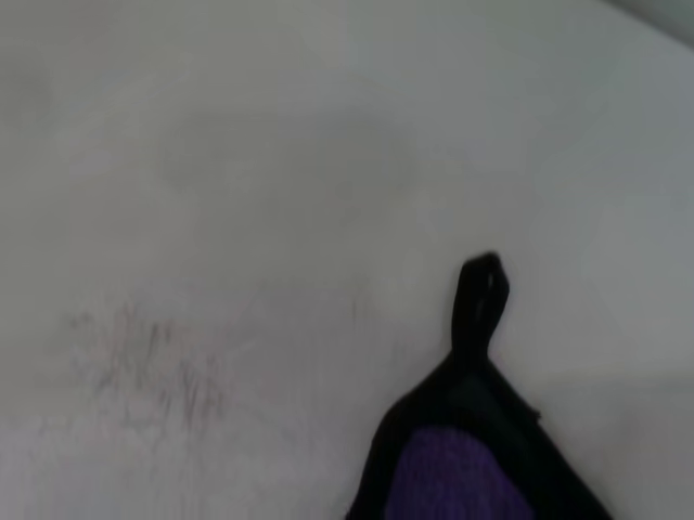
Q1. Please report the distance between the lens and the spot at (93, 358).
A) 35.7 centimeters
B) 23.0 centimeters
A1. B)

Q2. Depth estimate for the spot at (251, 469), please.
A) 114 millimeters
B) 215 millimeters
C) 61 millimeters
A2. B)

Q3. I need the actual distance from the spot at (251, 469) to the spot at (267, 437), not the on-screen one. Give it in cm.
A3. 1.1 centimeters

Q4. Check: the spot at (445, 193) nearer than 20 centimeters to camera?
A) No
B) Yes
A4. A)

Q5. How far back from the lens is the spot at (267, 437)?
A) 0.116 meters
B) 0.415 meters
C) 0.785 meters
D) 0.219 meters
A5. D)

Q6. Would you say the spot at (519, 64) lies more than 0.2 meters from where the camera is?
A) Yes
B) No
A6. A)

